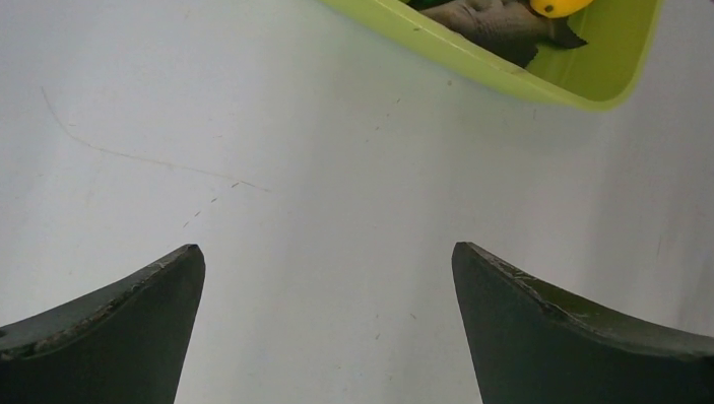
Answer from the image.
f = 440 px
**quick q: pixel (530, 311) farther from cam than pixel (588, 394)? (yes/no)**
Yes

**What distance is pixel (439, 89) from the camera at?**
0.397 m

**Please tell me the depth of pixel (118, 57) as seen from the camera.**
0.286 m

